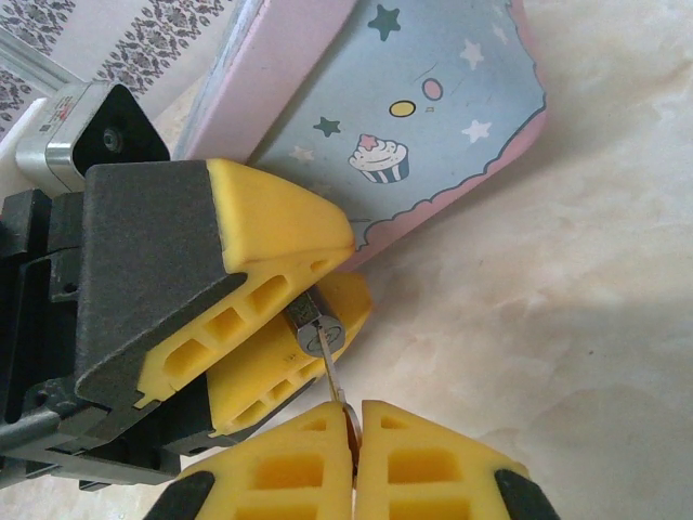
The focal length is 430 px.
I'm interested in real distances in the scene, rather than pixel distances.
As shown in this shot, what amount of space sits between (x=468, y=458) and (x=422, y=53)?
0.089 m

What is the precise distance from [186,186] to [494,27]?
0.284 feet

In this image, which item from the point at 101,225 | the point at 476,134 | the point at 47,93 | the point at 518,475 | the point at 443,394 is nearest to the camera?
the point at 518,475

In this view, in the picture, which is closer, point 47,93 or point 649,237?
point 649,237

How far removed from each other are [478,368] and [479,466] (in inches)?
3.02

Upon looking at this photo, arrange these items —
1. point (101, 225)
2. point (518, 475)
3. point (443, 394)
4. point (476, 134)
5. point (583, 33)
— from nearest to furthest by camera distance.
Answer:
point (518, 475) < point (101, 225) < point (476, 134) < point (443, 394) < point (583, 33)

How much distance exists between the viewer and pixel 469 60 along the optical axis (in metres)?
0.106

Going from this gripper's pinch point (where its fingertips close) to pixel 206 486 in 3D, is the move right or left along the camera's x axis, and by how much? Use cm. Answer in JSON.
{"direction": "left", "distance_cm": 2.1}

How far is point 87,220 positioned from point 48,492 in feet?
1.187

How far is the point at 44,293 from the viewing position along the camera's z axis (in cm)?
10.9

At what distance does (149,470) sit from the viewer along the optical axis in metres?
0.128

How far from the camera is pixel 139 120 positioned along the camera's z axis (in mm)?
152

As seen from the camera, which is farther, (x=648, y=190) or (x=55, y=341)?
(x=648, y=190)

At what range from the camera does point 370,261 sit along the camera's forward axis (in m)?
0.197

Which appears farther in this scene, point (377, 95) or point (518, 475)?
point (377, 95)

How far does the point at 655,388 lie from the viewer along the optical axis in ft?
0.342

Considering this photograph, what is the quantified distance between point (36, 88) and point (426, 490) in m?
0.880

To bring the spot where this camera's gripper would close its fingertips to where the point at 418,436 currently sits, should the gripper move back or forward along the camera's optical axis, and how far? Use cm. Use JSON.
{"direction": "back", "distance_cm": 1.9}

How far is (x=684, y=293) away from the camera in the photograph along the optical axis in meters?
0.108

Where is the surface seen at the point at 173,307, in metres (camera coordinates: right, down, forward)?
(-0.034, 0.008, 0.085)

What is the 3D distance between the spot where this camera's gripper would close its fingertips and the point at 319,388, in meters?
0.092

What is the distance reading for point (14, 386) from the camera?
0.095 m

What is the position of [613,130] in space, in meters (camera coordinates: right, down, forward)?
(0.090, -0.045, 0.142)

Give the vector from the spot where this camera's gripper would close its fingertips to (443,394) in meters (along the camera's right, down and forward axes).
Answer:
(0.032, 0.008, 0.049)

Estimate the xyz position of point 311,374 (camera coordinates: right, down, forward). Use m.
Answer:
(-0.012, 0.036, 0.141)

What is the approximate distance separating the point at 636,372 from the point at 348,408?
7.8 cm

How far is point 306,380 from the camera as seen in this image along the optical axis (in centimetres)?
14.3
